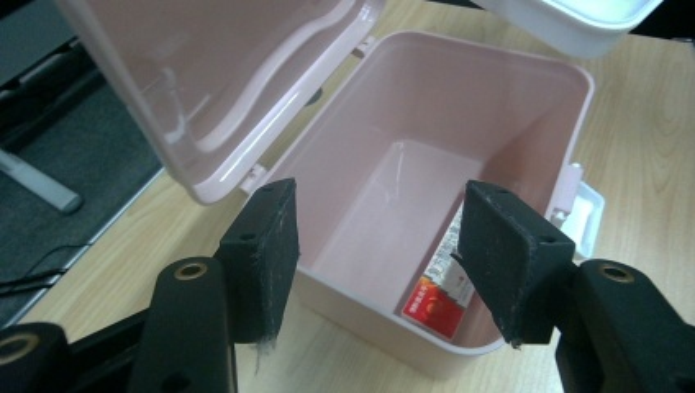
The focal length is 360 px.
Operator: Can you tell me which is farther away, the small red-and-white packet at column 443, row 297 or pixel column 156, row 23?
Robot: small red-and-white packet at column 443, row 297
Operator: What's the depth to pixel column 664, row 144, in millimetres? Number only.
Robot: 352
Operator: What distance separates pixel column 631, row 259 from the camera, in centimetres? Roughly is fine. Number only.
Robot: 29
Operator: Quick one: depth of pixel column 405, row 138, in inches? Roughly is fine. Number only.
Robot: 15
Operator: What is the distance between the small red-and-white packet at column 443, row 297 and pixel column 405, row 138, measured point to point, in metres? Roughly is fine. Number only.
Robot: 0.18
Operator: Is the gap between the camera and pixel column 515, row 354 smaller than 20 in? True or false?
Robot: true
